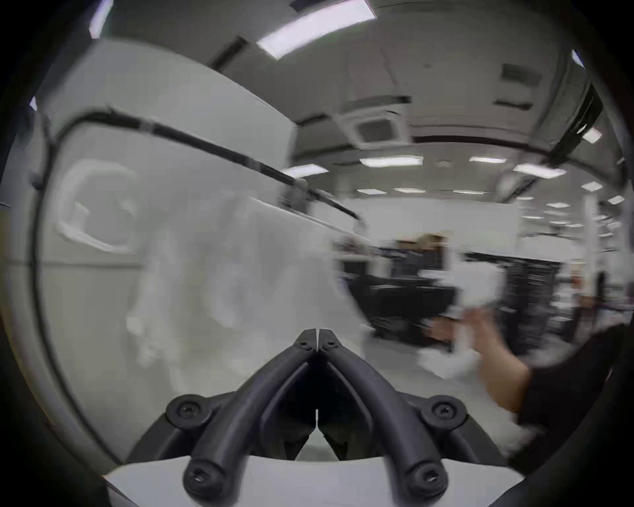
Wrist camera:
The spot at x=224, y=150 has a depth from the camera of 28.9 cm.
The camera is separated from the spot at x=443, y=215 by 335.2 cm.
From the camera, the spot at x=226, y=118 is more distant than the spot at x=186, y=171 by 8.0 cm.
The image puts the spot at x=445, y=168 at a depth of 272.0 cm.
